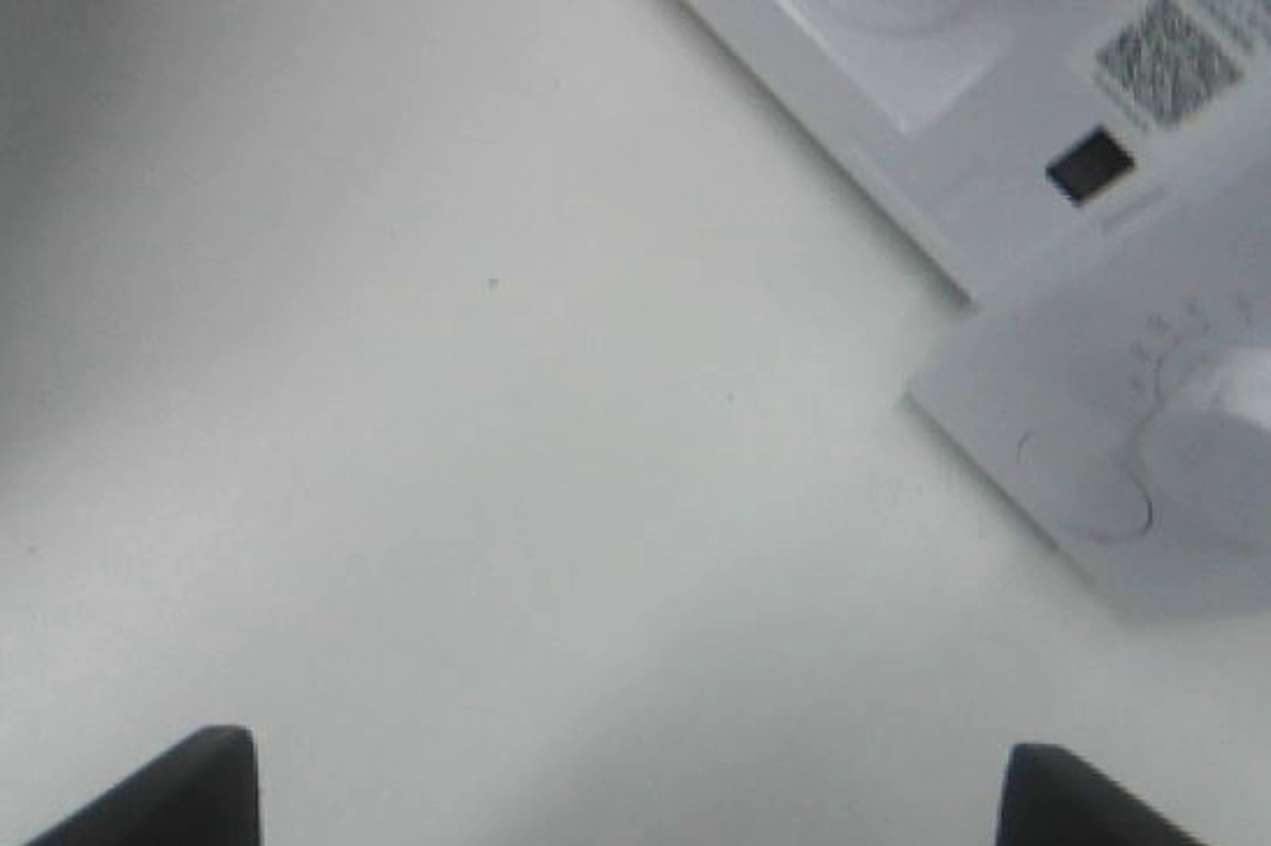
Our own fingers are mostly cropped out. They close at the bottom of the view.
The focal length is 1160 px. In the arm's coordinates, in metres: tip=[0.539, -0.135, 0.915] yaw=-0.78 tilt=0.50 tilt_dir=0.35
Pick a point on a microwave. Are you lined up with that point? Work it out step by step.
Microwave: at (1142, 180)
Spot straight below the gripper: (470, 701)
Offset right in the picture ~ 0.106 m
Offset up in the picture ~ 0.099 m
Picture right, in the arm's axes = (cos(yaw), sin(yaw)) = (cos(-0.78), sin(-0.78)) = (0.711, -0.703)
Picture up, in the arm's axes = (-sin(yaw), cos(yaw)) = (0.703, 0.711)
Move = offset right * picture right + offset up * picture up = 0.106 * (0.711, -0.703) + 0.099 * (0.703, 0.711) = (0.145, -0.004) m
New position = tip + move = (0.539, -0.135) + (0.145, -0.004) = (0.684, -0.139) m
Length of the move = sqrt(0.145**2 + (-0.004)**2) = 0.145 m
Lined up (within 0.02 m)? 0.145 >= 0.02, so no
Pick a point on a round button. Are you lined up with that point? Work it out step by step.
Round button: at (1260, 447)
Spot straight below the gripper: (470, 701)
Offset right in the picture ~ 0.125 m
Offset up in the picture ~ 0.051 m
Picture right, in the arm's axes = (cos(yaw), sin(yaw)) = (cos(-0.78), sin(-0.78)) = (0.711, -0.703)
Picture up, in the arm's axes = (-sin(yaw), cos(yaw)) = (0.703, 0.711)
Move = offset right * picture right + offset up * picture up = 0.125 * (0.711, -0.703) + 0.051 * (0.703, 0.711) = (0.125, -0.052) m
New position = tip + move = (0.539, -0.135) + (0.125, -0.052) = (0.664, -0.187) m
Length of the move = sqrt(0.125**2 + (-0.052)**2) = 0.135 m
Lined up (within 0.02 m)? 0.135 >= 0.02, so no
